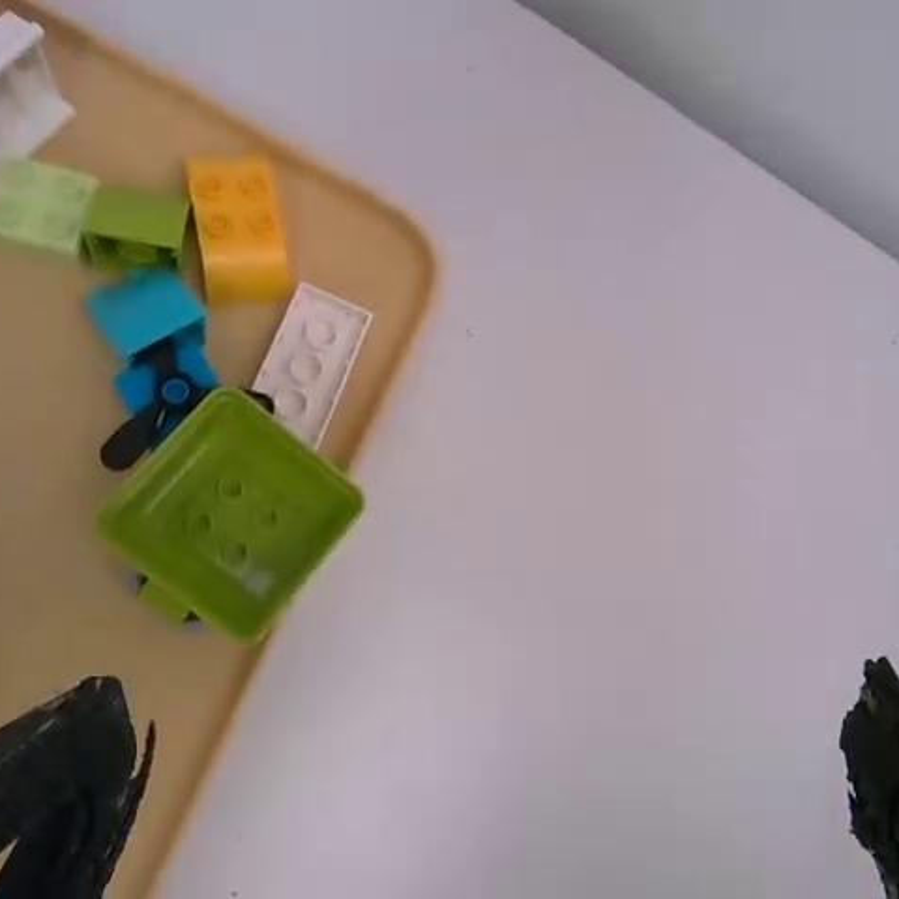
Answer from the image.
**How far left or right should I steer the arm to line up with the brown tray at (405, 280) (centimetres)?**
3.5 centimetres to the left

